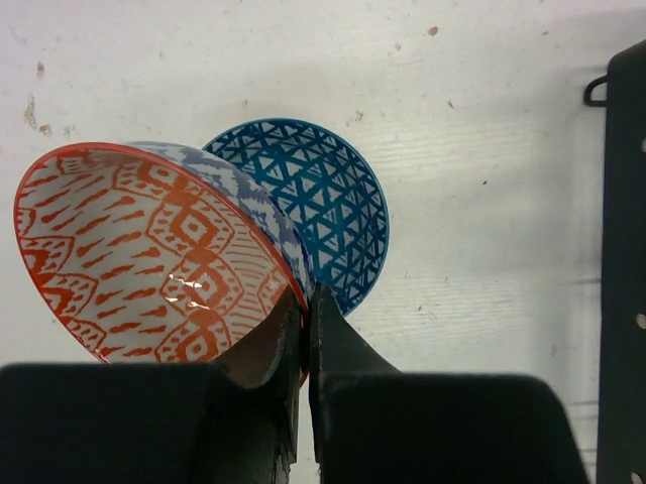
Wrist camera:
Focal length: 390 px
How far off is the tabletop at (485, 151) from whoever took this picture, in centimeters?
25.8 cm.
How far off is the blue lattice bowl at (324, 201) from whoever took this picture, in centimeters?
23.5 cm.
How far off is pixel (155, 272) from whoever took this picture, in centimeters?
17.4 cm.
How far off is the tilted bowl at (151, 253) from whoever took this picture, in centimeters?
17.2 cm.
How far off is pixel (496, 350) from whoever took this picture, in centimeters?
27.7 cm.
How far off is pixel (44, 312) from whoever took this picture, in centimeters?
27.5 cm.
